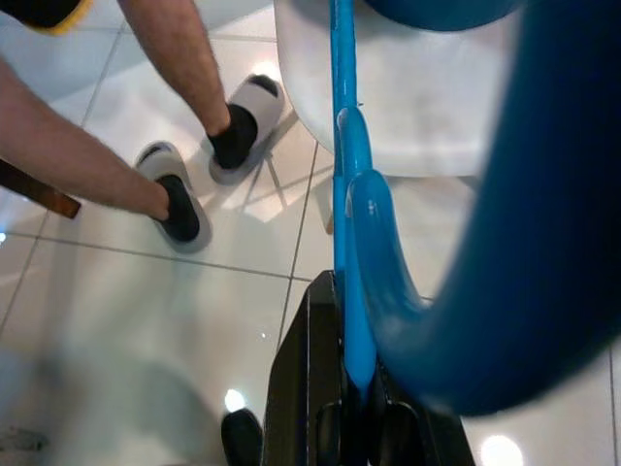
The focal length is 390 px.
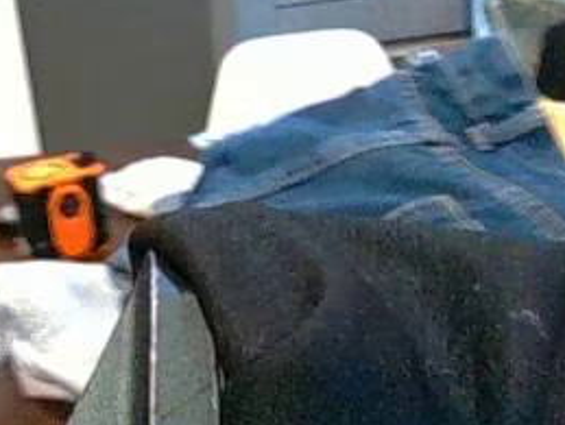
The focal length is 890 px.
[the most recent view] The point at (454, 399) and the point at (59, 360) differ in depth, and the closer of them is the point at (454, 399).
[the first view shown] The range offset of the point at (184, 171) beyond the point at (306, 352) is 31.4 in.
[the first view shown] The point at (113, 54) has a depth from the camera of 40.2 in.
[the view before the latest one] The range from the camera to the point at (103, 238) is 33.6 in.
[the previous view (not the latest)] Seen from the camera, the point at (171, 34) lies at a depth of 21.9 in.
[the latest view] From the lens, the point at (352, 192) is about 19.7 in away.
